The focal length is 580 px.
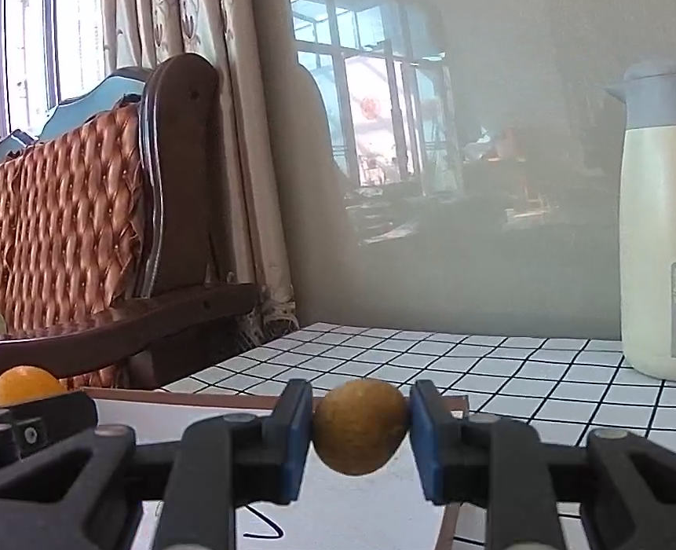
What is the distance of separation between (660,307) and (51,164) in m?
0.943

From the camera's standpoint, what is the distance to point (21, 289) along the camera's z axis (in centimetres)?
96.5

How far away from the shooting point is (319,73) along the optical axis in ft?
2.522

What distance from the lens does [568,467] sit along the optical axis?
0.084 m

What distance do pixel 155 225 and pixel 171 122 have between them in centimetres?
14.1

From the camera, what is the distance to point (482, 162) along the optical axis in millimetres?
652

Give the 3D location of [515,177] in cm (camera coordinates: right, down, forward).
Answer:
(19.8, -10.8, 63.0)

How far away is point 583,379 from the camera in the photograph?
1.574 ft

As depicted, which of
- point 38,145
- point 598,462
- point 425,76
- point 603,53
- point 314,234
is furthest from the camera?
point 38,145

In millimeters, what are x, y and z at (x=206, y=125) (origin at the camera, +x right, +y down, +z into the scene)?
(-186, -210, 797)

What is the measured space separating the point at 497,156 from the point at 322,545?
480mm

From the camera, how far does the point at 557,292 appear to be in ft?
2.039

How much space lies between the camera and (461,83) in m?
0.648

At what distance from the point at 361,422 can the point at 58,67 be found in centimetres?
167.0

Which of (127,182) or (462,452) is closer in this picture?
(462,452)

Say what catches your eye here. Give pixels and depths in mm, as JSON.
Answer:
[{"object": "small dull yellow-brown fruit", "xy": [360, 427], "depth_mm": 120}, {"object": "checked table", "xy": [651, 405], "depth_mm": 401}, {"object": "box", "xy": [368, 515], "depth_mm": 327}]

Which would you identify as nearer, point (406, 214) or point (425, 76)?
point (425, 76)

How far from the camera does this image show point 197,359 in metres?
0.758
